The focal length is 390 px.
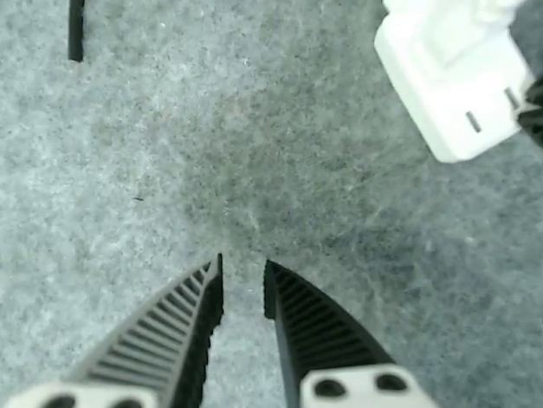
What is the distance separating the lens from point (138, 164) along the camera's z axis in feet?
0.443

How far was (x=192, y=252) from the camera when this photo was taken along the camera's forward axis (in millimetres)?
135

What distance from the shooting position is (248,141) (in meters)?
0.129

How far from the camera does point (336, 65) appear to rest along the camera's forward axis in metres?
0.124

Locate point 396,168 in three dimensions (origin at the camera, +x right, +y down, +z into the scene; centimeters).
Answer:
(3.9, -1.1, 12.4)

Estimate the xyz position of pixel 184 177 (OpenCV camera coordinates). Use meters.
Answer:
(-0.030, -0.009, 0.133)

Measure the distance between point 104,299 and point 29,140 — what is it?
0.063m

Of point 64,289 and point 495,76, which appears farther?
point 64,289

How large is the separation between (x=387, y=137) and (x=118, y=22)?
97 millimetres

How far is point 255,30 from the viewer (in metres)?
0.126

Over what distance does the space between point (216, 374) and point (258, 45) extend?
111 millimetres

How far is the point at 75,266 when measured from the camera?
0.141 metres

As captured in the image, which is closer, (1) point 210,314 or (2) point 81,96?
(1) point 210,314

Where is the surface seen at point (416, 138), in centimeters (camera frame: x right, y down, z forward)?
(4.5, -2.0, 12.3)

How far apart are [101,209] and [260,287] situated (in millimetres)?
62

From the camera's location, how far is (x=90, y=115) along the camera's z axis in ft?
0.445

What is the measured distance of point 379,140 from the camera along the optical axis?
0.124 meters

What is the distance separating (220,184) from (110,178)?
4.0 cm

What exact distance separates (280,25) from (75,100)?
0.245ft

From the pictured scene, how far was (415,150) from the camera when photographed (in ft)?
0.403
